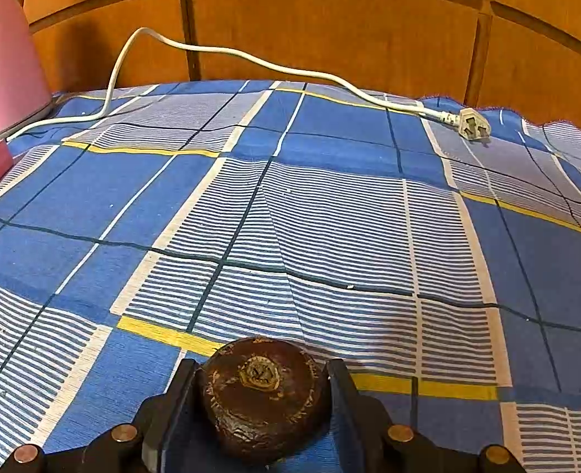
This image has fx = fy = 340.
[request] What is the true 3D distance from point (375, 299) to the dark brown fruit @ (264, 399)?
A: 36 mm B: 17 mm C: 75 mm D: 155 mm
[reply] C
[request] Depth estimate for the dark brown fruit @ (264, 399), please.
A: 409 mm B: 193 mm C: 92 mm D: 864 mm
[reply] C
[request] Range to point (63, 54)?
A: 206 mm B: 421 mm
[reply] B
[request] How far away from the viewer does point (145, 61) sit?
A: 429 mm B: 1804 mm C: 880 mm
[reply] A
